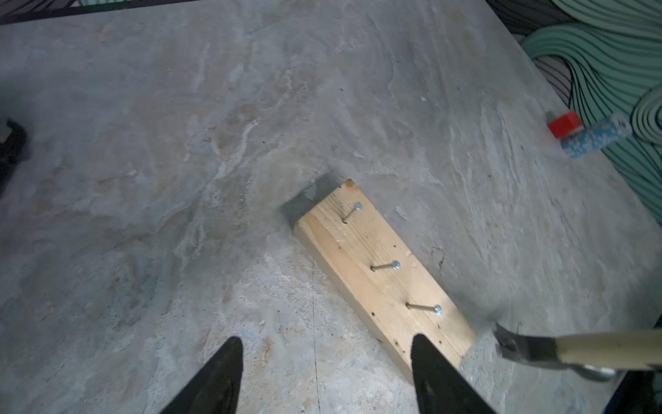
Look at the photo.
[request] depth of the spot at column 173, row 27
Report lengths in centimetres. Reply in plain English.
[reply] The camera sees the spot at column 173, row 27 at a depth of 31 centimeters.
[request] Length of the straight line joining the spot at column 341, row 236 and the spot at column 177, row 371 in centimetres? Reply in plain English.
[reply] Straight-line distance, the spot at column 341, row 236 to the spot at column 177, row 371: 19 centimeters.
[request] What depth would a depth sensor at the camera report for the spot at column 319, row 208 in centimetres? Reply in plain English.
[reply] The distance between the lens and the spot at column 319, row 208 is 24 centimeters.
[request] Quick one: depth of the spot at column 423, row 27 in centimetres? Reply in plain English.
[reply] The camera's distance to the spot at column 423, row 27 comes out to 43 centimeters.
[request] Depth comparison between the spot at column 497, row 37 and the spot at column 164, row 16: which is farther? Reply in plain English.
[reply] Between the spot at column 497, row 37 and the spot at column 164, row 16, the more distant from the lens is the spot at column 497, row 37.
